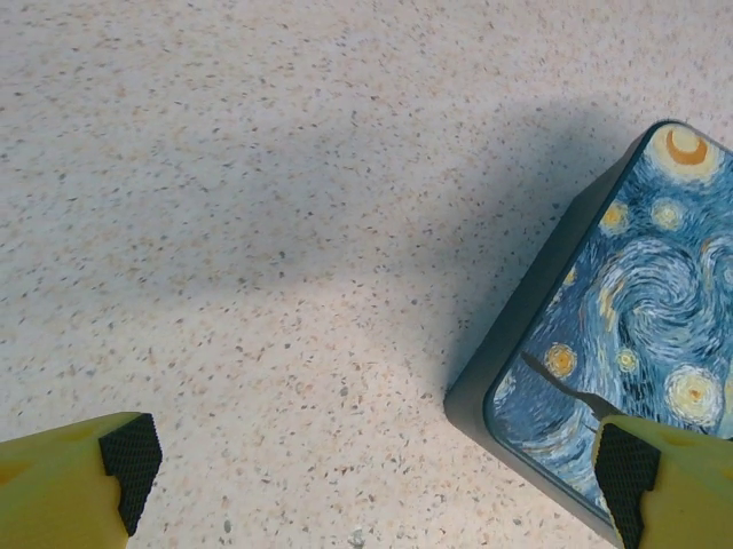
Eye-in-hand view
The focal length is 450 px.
the surface at (409, 125) distance to camera: 28.5 cm
the surface at (369, 531) distance to camera: 22.0 cm
the tin @ (619, 331) distance to camera: 17.8 cm
the surface at (409, 137) distance to camera: 28.3 cm
the surface at (465, 347) distance to camera: 24.9 cm
the surface at (392, 386) distance to camera: 24.0 cm
the surface at (504, 408) camera distance: 16.7 cm
the surface at (513, 240) depth: 26.8 cm
